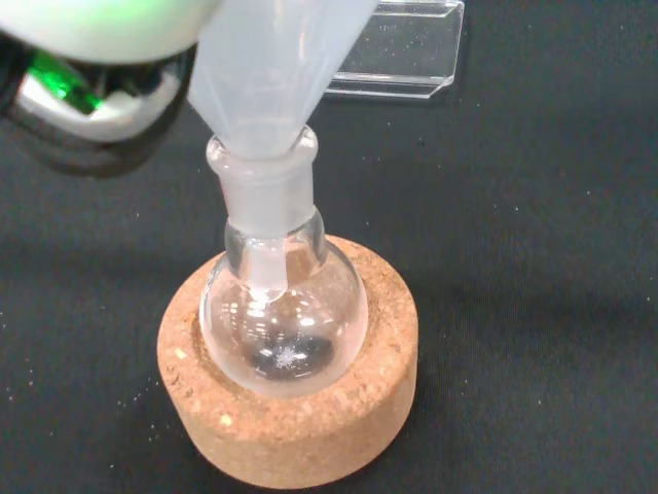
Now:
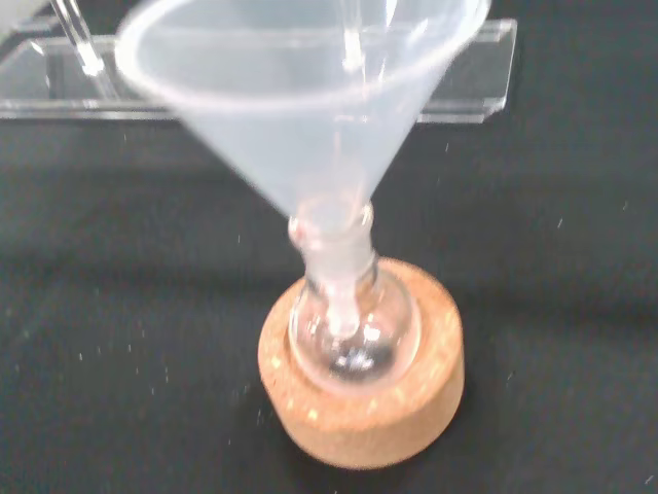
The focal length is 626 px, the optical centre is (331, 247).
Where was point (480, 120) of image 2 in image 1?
[427, 95]
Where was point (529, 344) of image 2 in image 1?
[489, 340]
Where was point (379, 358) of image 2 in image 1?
[316, 350]
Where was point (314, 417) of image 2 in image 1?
[227, 423]
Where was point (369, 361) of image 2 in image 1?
[302, 353]
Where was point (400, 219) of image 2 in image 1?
[337, 197]
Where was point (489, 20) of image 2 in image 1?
out of view
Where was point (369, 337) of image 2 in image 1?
[304, 320]
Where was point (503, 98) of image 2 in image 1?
[451, 74]
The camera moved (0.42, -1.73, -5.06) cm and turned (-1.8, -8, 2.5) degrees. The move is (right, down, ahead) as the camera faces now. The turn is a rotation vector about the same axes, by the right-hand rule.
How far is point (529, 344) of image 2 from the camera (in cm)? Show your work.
In image 1: (489, 340)
Lens distortion: small
Corrected for the turn = (489, 340) rotated by (1.8, 8, -2.5) degrees = (589, 315)
Parallax in x = 589 - 529 = 60 px
Pixels from centre = 589 - 331 = 258 px
Depth = (focal length * move right - pixels from centre * move ahead) / parallax = (626 * 0.42 - 258 * (-5.06)) / 60 = (262.92 - (-1305.48)) / 60 = 1568.4 / 60 = 26.1 cm
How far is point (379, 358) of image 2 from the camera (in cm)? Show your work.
In image 1: (316, 350)
Lens distortion: small
Corrected for the turn = (316, 350) rotated by (1.8, 8, -2.5) degrees = (408, 329)
Parallax in x = 408 - 379 = 29 px
Pixels from centre = 408 - 331 = 77 px
Depth = (focal length * move right - pixels from centre * move ahead) / parallax = (626 * 0.42 - 77 * (-5.06)) / 29 = (262.92 - (-389.62)) / 29 = 652.54 / 29 = 22.5 cm
